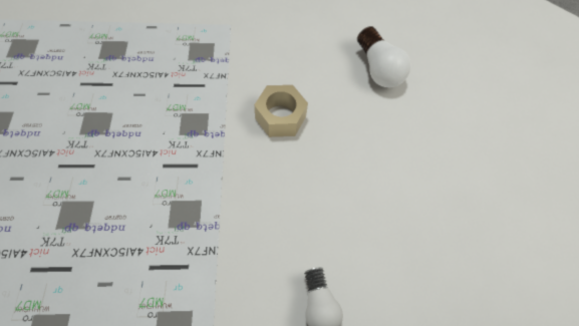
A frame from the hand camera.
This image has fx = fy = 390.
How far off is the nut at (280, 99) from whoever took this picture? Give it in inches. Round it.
11 inches
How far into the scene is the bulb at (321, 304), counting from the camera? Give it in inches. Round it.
8 inches
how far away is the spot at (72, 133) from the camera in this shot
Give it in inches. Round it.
10 inches
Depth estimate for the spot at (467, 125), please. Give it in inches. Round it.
11 inches
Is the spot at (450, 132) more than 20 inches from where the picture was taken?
No
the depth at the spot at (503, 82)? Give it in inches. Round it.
12 inches
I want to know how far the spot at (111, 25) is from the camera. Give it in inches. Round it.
12 inches
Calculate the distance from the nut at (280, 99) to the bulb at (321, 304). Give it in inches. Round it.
6 inches
